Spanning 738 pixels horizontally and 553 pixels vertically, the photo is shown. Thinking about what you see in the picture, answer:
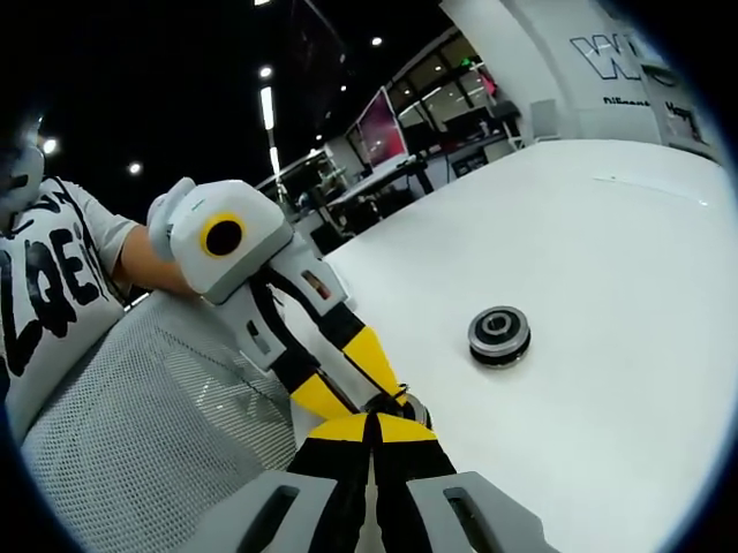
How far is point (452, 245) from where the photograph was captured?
332mm

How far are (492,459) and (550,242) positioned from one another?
0.23m

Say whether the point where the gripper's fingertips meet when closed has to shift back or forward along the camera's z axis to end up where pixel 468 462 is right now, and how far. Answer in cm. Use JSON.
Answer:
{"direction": "back", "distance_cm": 2.5}

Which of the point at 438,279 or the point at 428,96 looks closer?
the point at 438,279

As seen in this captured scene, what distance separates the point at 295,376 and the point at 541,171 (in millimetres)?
661

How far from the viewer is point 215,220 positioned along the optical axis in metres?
0.11

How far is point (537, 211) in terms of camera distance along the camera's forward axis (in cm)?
28.7

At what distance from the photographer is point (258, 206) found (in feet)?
0.41

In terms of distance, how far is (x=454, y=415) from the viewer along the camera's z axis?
0.431 feet

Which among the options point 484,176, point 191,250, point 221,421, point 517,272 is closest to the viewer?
point 191,250

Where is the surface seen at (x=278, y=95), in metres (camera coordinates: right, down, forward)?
(-1.197, -2.561, 2.196)

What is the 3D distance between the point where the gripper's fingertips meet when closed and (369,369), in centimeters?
2.1

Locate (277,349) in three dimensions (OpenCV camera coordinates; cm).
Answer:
(-5.6, 3.3, 13.4)

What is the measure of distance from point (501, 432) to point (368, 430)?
0.08m

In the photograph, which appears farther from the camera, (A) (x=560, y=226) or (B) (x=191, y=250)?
(A) (x=560, y=226)

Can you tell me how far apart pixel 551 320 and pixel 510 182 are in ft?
1.55

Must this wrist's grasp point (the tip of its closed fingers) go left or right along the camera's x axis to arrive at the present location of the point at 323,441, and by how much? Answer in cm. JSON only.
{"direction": "left", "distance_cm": 2.1}

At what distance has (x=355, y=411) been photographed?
124mm

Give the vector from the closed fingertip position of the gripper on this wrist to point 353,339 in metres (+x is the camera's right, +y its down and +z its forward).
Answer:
(-0.014, -0.036, 0.010)

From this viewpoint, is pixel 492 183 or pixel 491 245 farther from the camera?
pixel 492 183

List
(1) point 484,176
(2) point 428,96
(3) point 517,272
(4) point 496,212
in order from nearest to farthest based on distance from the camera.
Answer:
1. (3) point 517,272
2. (4) point 496,212
3. (1) point 484,176
4. (2) point 428,96

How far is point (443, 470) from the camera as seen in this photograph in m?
0.06

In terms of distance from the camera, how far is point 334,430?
8.6cm

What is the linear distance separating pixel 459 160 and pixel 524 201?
1735 millimetres

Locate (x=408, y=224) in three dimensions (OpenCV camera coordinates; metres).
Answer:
(0.087, -0.161, 0.546)

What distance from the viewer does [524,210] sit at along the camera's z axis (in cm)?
31.3

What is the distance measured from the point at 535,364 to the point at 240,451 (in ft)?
0.76
